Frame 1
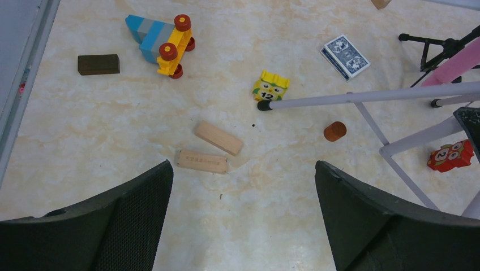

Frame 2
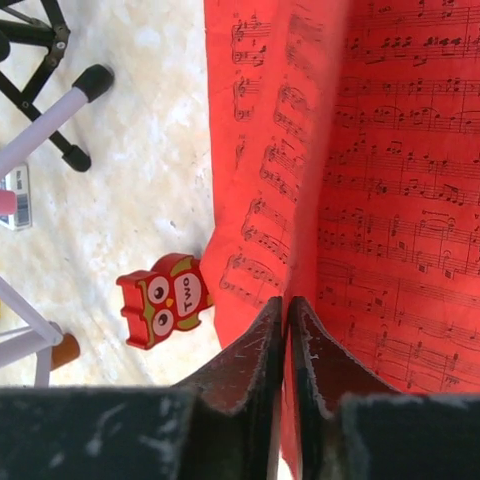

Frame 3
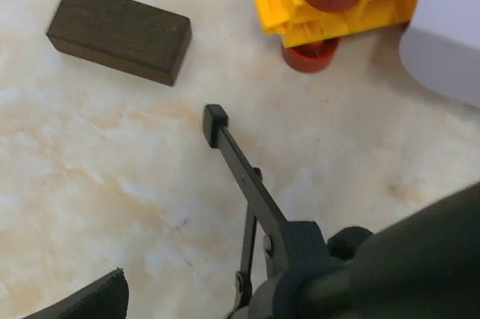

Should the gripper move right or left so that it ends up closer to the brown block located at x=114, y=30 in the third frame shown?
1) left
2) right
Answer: 1)
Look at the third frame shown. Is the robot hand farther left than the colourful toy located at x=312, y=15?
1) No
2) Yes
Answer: 2)
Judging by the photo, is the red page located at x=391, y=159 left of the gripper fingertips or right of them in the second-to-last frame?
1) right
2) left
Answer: 1)
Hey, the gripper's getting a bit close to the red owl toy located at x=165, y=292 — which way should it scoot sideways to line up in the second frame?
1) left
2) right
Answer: 1)
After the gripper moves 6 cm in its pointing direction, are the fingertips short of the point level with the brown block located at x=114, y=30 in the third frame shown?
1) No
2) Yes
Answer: 2)
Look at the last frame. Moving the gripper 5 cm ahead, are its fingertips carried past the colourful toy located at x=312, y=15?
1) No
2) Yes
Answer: 1)
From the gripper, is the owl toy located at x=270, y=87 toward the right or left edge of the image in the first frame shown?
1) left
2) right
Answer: 2)
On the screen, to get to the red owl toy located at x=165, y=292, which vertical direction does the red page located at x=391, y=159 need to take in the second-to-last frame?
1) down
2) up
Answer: 1)
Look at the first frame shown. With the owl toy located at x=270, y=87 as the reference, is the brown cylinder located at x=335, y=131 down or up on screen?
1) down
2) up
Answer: 1)
